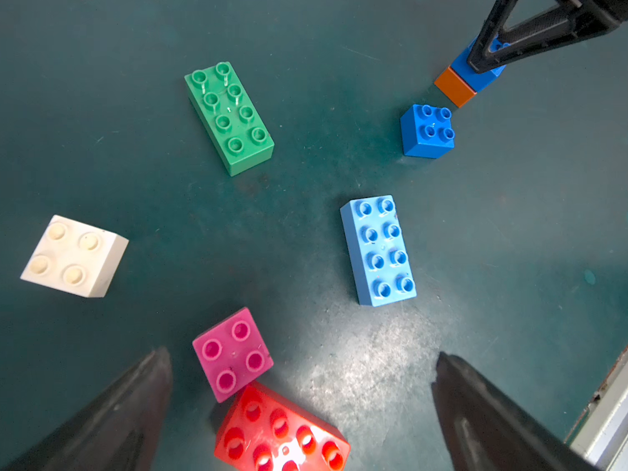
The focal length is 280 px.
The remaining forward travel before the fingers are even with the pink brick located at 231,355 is 3 centimetres.
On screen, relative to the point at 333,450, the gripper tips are higher.
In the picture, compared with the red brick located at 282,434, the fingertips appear higher.
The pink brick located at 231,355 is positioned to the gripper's left.
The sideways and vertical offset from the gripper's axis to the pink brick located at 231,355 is 4 centimetres to the left and 4 centimetres down.
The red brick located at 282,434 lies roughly 7 centimetres from the fingertips.
